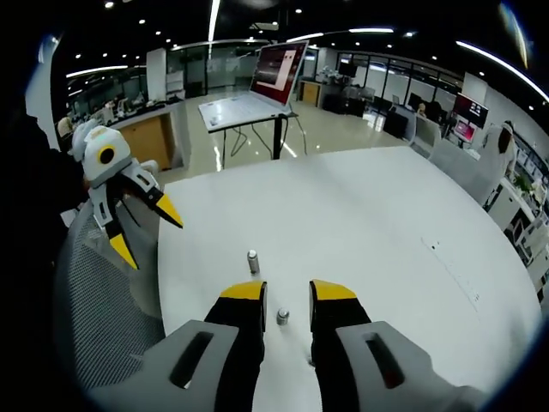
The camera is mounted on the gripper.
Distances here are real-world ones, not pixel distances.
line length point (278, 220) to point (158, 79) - 5560 mm
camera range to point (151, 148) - 1566 mm
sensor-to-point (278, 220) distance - 392 mm
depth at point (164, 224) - 359 mm
